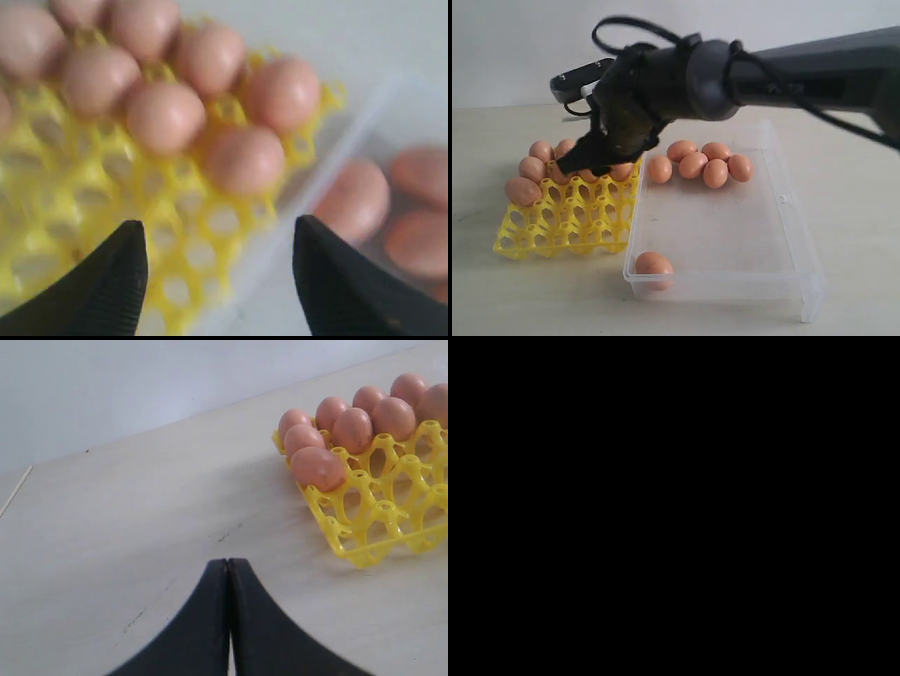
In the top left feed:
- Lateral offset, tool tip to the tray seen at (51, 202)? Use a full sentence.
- The left-right offset of the tray seen at (51, 202) with respect to the end effector is 8.2 centimetres left.
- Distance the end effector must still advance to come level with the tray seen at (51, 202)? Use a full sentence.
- For the fingertips to be even with the tray seen at (51, 202), the arm must advance 6.4 centimetres.
